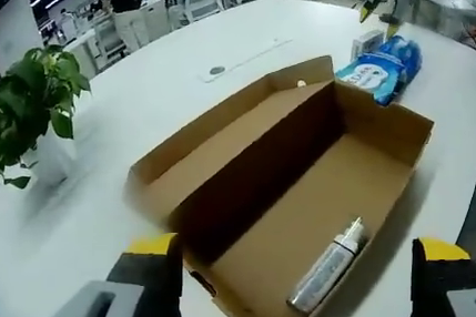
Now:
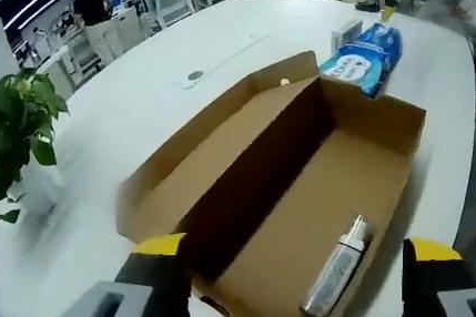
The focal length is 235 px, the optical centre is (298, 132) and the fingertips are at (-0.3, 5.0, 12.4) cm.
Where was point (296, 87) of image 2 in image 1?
[310, 89]
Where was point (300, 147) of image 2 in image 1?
[308, 149]
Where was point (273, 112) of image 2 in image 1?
[283, 111]
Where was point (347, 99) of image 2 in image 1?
[360, 106]
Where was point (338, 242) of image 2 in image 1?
[334, 241]
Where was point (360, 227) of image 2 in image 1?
[356, 229]
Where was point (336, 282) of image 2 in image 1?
[325, 279]
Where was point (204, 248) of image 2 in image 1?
[202, 233]
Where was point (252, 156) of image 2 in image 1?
[255, 153]
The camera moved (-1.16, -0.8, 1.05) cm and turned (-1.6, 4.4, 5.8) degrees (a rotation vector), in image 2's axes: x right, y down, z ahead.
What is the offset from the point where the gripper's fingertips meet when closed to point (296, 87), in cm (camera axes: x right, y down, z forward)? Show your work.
In image 1: (310, 89)
Lens distortion: small
With the camera's turn undone = (310, 89) rotated by (1.6, -4.4, -5.8) degrees = (287, 82)
Shift in x = 287 - 296 = -9 px, too small to triangulate
Estimated depth: about 32.1 cm
Right of the camera = (x - centre x) * depth / focal length = (296 - 298) * 32.1 / 235 = -0.3 cm
Down from the camera = (y - centre y) * depth / focal length = (87 - 132) * 32.1 / 235 = -6.1 cm
Offset = (right, down, depth) - fingertips = (-0.3, -6.1, 32.1) - (-0.3, 5.0, 12.4) = (0.0, -11.1, 19.7) cm
Is that point where the fingertips would close? no
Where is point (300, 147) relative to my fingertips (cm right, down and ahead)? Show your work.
In image 1: (308, 149)
Lens distortion: small
With the camera's turn undone = (308, 149) rotated by (1.6, -4.4, -5.8) degrees = (291, 142)
Shift in x = 291 - 300 = -9 px, too small to triangulate
Estimated depth: about 32.6 cm
Right of the camera = (x - centre x) * depth / focal length = (300 - 298) * 32.6 / 235 = 0.3 cm
Down from the camera = (y - centre y) * depth / focal length = (147 - 132) * 32.6 / 235 = 2.1 cm
Offset = (right, down, depth) - fingertips = (0.3, 2.1, 32.6) - (-0.3, 5.0, 12.4) = (0.6, -2.9, 20.2) cm
Is that point where the fingertips would close? no
